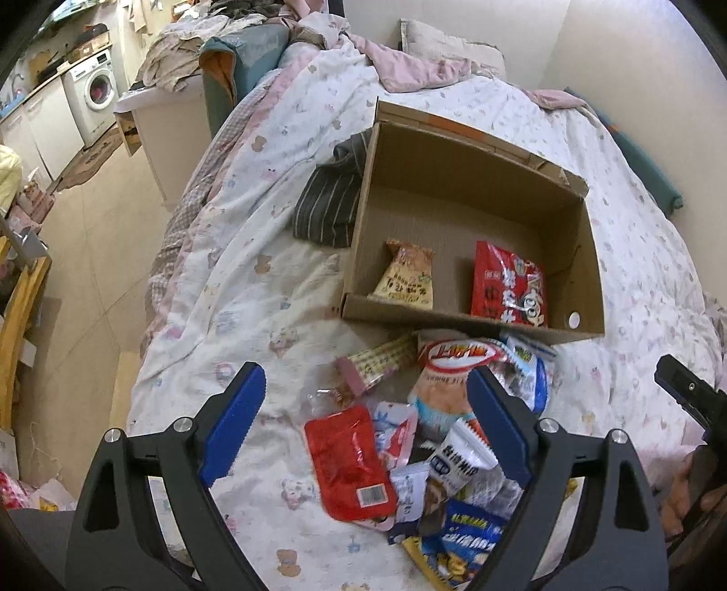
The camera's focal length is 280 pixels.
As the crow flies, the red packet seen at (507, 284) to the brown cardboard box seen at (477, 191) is 4.8 in.
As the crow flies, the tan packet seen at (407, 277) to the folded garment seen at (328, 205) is 5.0 in.
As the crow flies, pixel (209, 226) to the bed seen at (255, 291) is 4.4 in.
